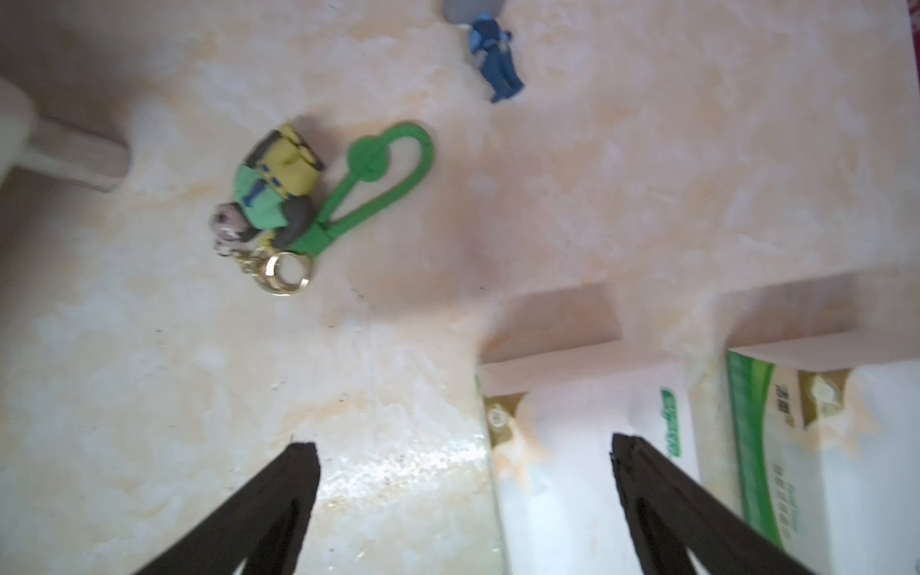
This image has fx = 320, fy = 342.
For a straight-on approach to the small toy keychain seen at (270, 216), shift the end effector 9.9 cm left and 4.3 cm up.
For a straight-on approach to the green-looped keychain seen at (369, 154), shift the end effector 5.3 cm left and 6.8 cm up.
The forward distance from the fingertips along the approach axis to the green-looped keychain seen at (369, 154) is 12.5 cm.
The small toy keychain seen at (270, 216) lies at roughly 16.2 cm from the camera.
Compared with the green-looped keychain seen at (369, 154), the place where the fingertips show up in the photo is lower.
